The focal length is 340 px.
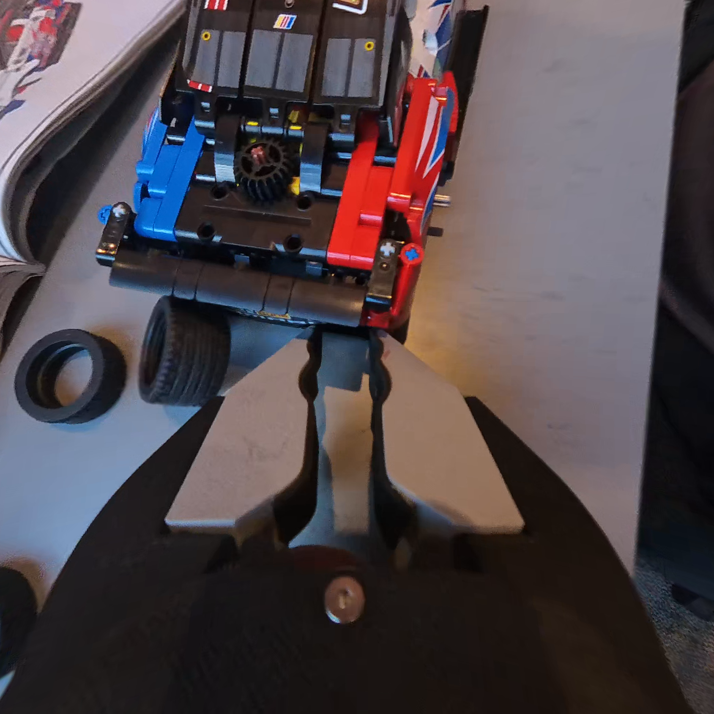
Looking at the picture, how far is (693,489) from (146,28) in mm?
445

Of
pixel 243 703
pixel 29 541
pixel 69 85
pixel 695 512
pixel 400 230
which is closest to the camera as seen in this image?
pixel 243 703

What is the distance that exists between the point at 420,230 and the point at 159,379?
109mm

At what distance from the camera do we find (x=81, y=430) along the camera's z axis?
0.154m

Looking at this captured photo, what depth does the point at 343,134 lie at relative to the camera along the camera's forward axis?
0.381 feet

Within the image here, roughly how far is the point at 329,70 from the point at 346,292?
0.241 ft

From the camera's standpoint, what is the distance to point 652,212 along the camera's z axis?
0.530ft

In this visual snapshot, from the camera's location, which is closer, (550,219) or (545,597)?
(545,597)

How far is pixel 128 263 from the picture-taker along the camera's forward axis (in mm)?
117

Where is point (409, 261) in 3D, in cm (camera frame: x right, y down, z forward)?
(1.7, -3.2, 11.4)

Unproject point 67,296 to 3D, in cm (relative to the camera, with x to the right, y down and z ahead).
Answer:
(-15.0, -3.1, 17.1)

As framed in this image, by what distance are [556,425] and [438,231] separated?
101 millimetres

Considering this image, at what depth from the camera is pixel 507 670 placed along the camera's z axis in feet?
0.142

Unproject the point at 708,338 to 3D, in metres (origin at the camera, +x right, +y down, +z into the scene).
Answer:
(0.233, -0.012, 0.234)

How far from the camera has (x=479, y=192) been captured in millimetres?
170

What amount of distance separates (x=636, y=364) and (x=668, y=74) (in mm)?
154

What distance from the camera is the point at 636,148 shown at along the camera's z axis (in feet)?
0.557

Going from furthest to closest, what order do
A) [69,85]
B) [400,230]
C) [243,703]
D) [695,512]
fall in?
[695,512], [69,85], [400,230], [243,703]

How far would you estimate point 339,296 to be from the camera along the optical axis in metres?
0.111

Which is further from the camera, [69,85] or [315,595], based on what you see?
[69,85]

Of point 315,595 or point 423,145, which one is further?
point 423,145

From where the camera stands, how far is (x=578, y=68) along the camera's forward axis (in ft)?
0.601

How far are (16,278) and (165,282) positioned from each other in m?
0.112
